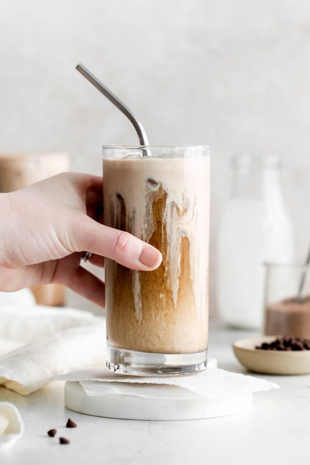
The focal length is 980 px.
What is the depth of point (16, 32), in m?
1.113
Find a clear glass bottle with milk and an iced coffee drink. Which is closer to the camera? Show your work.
Clear glass bottle with milk: at (251, 239), depth ≈ 99.9 cm
Iced coffee drink: at (181, 276), depth ≈ 62.8 cm
Comparison: 62.8 < 99.9
Closer: iced coffee drink
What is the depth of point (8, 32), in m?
1.114
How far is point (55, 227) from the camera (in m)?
0.634
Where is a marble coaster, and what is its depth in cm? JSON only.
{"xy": [153, 402], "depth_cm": 62.6}
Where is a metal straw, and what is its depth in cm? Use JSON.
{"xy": [118, 105], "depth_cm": 64.7}
